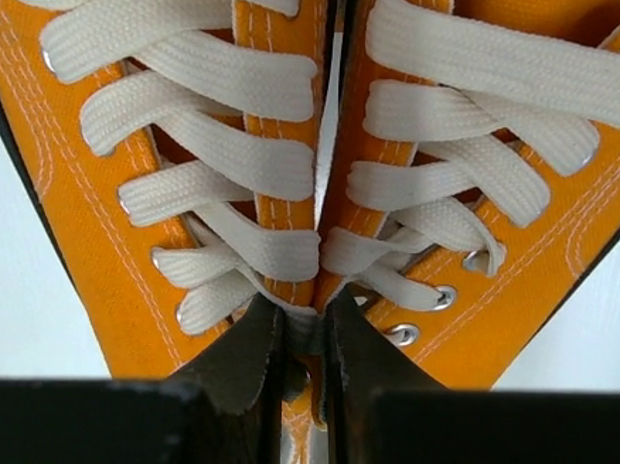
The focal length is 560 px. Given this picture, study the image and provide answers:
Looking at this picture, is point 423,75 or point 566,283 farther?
point 566,283

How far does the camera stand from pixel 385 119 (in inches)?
4.47

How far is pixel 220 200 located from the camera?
0.120 metres

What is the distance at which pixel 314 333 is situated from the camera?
0.408 feet

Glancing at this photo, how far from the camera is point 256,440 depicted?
0.070 m

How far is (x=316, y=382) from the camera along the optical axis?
0.425ft

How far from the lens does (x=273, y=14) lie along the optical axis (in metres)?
0.103

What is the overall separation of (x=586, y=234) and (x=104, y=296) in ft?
0.403

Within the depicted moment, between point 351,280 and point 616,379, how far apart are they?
0.350 meters

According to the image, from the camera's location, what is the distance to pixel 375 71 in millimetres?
113

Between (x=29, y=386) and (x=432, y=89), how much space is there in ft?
0.301

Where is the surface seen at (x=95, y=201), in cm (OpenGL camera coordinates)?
(-5.0, 0.7, -12.8)

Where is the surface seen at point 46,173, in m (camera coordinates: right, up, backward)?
(-0.061, 0.014, -0.128)

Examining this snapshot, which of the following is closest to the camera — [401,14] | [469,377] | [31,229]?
[401,14]

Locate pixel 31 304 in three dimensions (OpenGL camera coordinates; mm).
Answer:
(-209, -55, -420)

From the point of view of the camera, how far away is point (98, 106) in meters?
0.112

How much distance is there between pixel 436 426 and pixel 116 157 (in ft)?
0.337

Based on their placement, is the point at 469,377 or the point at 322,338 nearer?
the point at 322,338

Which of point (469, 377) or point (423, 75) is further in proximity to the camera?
point (469, 377)

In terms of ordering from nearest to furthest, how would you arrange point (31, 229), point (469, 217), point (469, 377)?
point (469, 217), point (469, 377), point (31, 229)

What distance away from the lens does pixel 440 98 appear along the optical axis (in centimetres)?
10.8

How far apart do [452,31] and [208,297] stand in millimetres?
82
